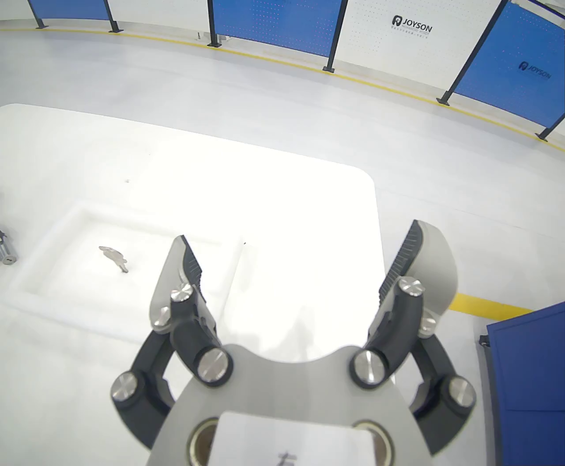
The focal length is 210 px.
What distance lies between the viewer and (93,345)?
0.23m

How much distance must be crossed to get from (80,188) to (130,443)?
39.5 cm

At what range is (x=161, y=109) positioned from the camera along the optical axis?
1.57m

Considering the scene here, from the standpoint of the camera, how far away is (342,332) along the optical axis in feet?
0.89

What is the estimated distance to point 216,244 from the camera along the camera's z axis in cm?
31.5

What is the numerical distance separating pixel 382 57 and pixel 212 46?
1979 mm

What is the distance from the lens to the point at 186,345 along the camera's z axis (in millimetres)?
68

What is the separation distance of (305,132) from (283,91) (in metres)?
0.66

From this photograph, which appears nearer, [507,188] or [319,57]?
[507,188]

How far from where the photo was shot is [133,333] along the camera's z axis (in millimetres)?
247

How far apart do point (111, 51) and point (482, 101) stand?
4124mm

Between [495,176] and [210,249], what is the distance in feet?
7.46

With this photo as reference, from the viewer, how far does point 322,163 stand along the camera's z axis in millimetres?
463

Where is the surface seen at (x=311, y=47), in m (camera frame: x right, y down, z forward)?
(0.355, -2.000, 2.320)

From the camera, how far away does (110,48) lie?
2.20m

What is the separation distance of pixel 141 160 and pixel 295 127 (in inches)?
55.89

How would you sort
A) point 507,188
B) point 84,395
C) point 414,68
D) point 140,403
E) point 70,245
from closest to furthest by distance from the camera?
point 140,403 < point 84,395 < point 70,245 < point 507,188 < point 414,68

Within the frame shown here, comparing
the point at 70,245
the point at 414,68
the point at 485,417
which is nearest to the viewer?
the point at 70,245

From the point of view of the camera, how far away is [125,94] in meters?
1.65

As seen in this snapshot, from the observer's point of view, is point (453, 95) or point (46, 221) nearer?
point (46, 221)

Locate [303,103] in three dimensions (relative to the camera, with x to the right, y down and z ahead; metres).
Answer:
(0.207, -1.065, 1.859)

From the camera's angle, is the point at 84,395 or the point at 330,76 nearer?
the point at 84,395

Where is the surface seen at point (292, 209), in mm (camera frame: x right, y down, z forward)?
(22, -25, 376)
